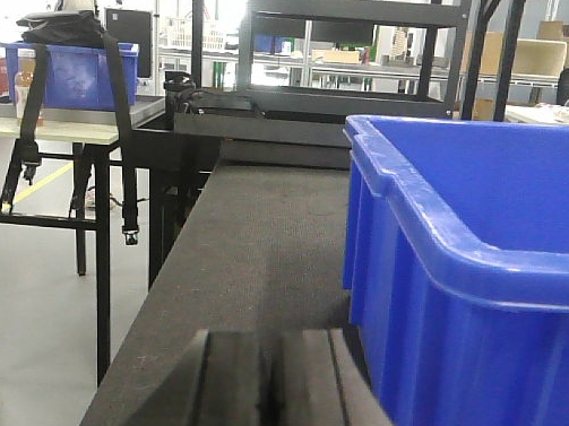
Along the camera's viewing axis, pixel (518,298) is 187mm out.
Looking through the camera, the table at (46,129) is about 1427mm away.
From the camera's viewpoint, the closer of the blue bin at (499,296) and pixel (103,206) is the blue bin at (499,296).
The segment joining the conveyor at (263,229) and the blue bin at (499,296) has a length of 537mm.
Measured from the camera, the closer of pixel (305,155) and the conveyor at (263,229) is the conveyor at (263,229).
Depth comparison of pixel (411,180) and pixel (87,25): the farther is pixel (87,25).
